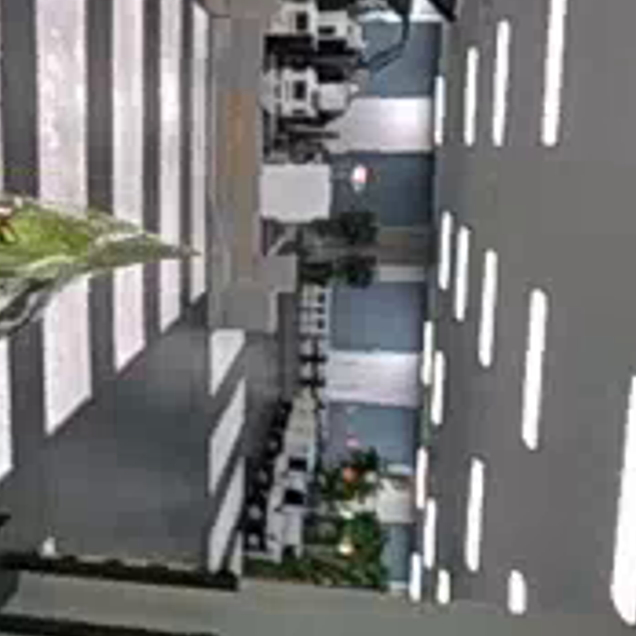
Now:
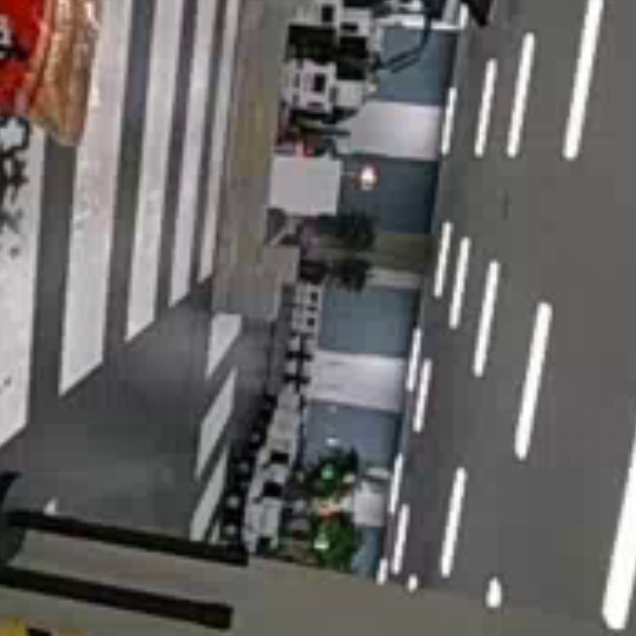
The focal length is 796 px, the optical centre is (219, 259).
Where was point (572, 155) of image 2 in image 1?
[550, 141]
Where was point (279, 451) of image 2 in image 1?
[297, 457]
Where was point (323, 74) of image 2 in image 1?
[302, 81]
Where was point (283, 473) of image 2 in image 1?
[302, 479]
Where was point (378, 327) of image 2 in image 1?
[390, 322]
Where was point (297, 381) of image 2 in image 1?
[313, 385]
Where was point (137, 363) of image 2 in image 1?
[130, 391]
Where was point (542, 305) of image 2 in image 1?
[536, 294]
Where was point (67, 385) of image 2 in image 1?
[54, 423]
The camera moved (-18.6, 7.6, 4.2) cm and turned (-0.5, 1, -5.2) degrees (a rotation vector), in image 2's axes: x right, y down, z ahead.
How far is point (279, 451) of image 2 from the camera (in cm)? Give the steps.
In image 1: (297, 457)
Lens distortion: small
With the camera's turn undone = (297, 457) rotated by (0.5, -1, 5.2) degrees = (265, 455)
Parallax in x = 265 - 279 = -14 px
Pixels from centre = 265 - 219 = 46 px
Depth = (focal length · move right - pixels from centre · move ahead) / parallax = (796 · (-18.6) - 46 · 4.2) / (-14) = (-14805.6 - 193.2) / (-14) = -14998.8 / (-14) = 1071.3 cm
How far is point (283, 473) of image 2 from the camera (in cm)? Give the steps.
In image 1: (302, 479)
Lens distortion: small
With the camera's turn undone = (302, 479) rotated by (0.5, -1, 5.2) degrees = (268, 477)
Parallax in x = 268 - 283 = -15 px
Pixels from centre = 268 - 219 = 49 px
Depth = (focal length · move right - pixels from centre · move ahead) / parallax = (796 · (-18.6) - 49 · 4.2) / (-15) = (-14805.6 - 205.8) / (-15) = -15011.4 / (-15) = 1000.8 cm
